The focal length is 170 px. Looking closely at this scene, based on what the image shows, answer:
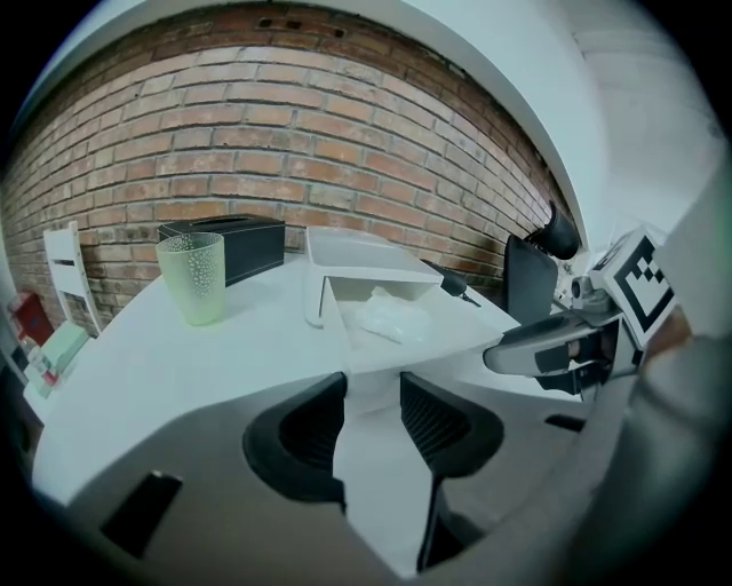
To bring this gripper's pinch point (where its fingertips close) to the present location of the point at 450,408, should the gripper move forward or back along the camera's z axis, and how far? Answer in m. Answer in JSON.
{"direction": "back", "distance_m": 0.051}

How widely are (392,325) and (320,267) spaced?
96mm

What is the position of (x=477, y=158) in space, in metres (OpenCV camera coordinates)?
(0.372, -0.450, 0.441)

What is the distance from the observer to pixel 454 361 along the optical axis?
0.122m

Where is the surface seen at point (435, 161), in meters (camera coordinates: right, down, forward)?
(0.197, -0.378, 0.417)

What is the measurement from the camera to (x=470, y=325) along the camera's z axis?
0.157 metres

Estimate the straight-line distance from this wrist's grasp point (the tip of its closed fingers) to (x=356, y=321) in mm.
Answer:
73

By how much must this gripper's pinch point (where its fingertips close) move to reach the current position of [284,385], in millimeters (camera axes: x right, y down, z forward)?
(-82, 30, 22)

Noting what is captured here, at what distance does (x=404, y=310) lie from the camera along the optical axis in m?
0.184

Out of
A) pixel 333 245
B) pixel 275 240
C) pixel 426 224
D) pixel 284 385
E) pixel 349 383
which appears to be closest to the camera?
pixel 349 383

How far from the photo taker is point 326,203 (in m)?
0.396

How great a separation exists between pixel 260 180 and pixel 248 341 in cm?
36.7

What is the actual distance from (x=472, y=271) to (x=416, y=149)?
0.550 m

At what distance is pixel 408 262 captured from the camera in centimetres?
24.9

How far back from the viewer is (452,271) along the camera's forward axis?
16.27 inches

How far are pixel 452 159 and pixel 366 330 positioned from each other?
1.894 feet

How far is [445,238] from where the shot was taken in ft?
1.846

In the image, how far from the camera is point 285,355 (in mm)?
161

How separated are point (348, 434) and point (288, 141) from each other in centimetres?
51.1

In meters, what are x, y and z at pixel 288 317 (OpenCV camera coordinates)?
(-0.104, 0.035, 0.212)

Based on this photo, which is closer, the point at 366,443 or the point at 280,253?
the point at 366,443

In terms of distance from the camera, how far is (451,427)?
0.185ft

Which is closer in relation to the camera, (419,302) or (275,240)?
(419,302)

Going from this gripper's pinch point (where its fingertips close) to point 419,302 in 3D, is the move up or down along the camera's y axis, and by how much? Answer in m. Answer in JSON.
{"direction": "up", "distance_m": 0.038}

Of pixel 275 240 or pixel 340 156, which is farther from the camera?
pixel 340 156

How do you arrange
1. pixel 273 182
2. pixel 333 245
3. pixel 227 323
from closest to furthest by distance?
pixel 227 323 < pixel 333 245 < pixel 273 182

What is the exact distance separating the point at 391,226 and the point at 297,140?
328 millimetres
